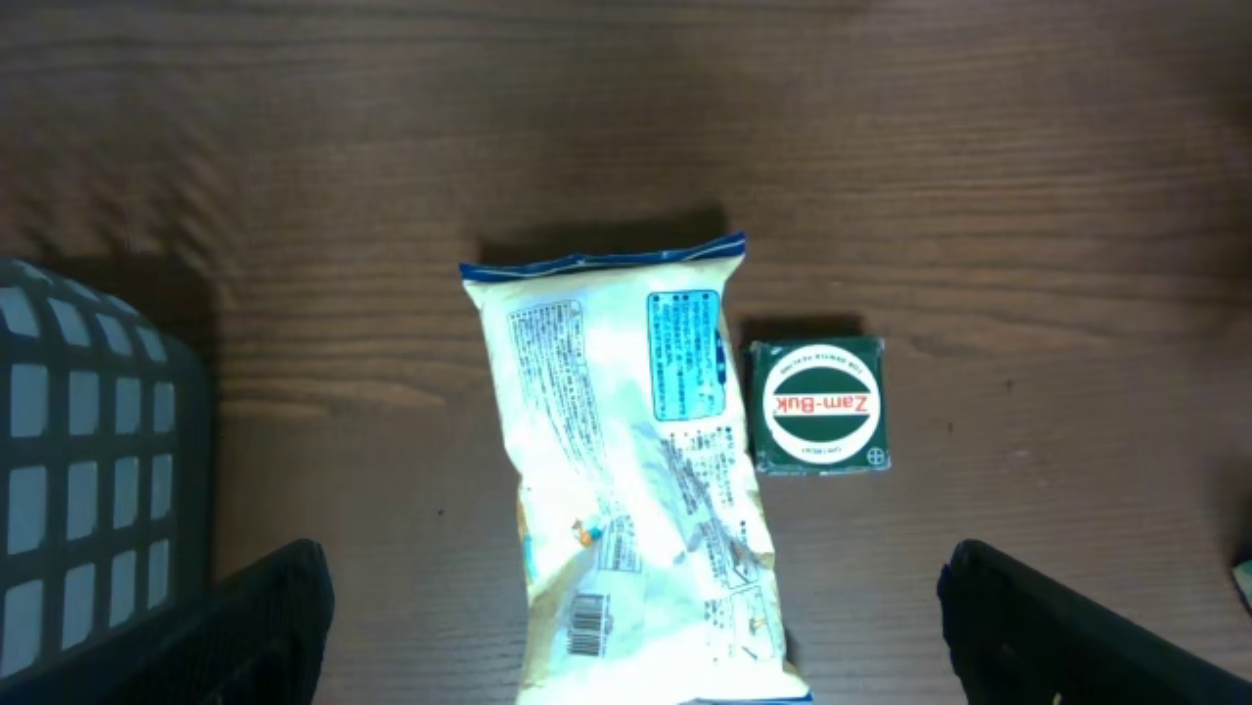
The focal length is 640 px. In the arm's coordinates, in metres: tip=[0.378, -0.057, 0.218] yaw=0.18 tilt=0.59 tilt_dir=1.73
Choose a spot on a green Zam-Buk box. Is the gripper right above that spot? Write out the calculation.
Green Zam-Buk box: at (818, 400)
Where the gripper would land: (621, 487)
Error right in the picture ~ 0.092 m
Error up in the picture ~ 0.039 m
Picture right, in the arm's axes = (cos(yaw), sin(yaw)) = (cos(0.18), sin(0.18)) = (0.984, 0.179)
Picture up, in the arm's axes = (-sin(yaw), cos(yaw)) = (-0.179, 0.984)
Move = error right * picture right + error up * picture up = 0.092 * (0.984, 0.179) + 0.039 * (-0.179, 0.984) = (0.084, 0.055) m
Goal = tip + move = (0.378, -0.057) + (0.084, 0.055) = (0.462, -0.002) m
Length of the move = sqrt(0.084**2 + 0.055**2) = 0.100 m
Lined up (within 0.02 m)? 0.100 >= 0.02, so no
